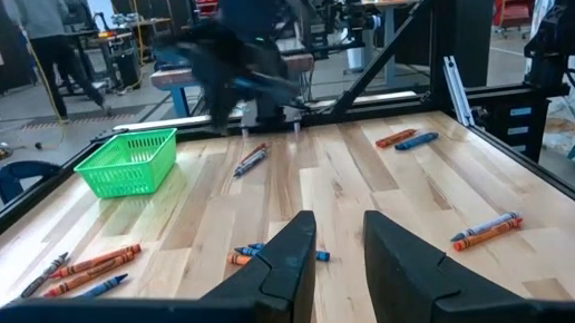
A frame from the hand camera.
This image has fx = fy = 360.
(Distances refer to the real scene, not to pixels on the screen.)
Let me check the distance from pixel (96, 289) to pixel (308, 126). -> Roughly 502 mm
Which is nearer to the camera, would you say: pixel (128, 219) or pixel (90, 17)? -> Pixel (128, 219)
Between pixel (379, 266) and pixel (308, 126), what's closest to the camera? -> Pixel (379, 266)
